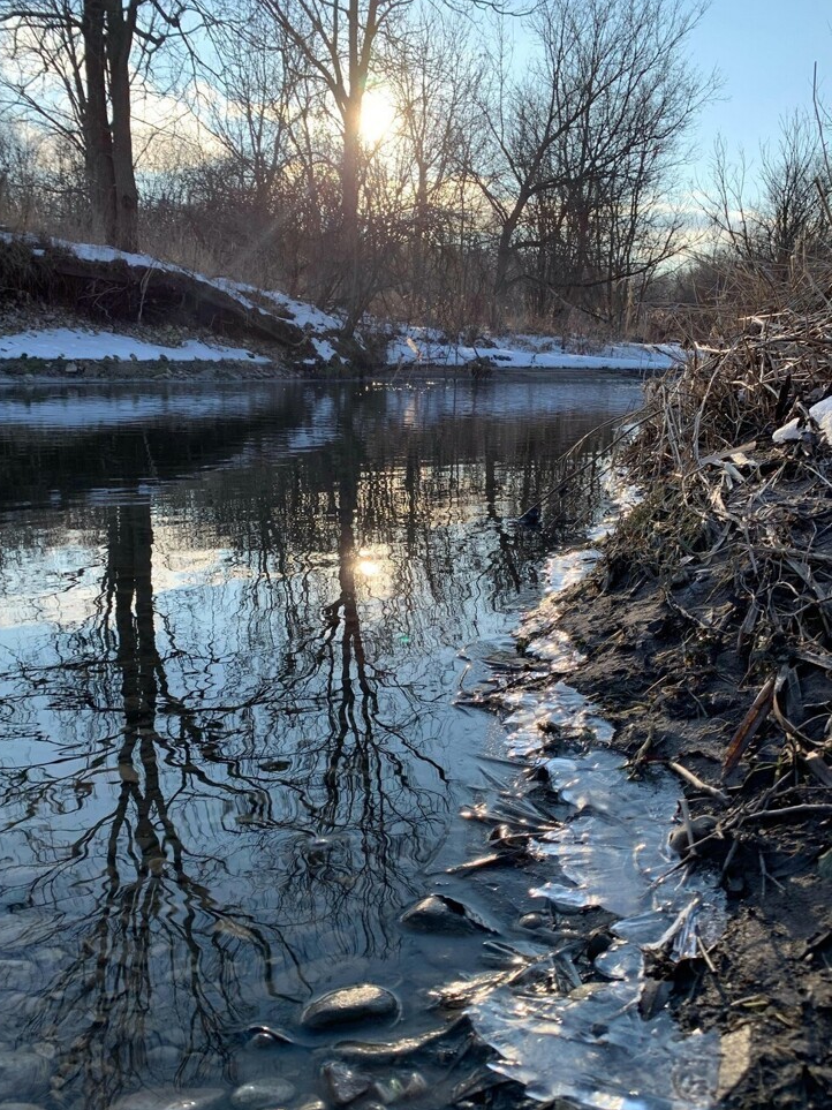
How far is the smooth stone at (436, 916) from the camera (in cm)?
177.1
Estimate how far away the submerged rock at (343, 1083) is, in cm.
135.6
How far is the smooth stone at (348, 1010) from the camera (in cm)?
151.0
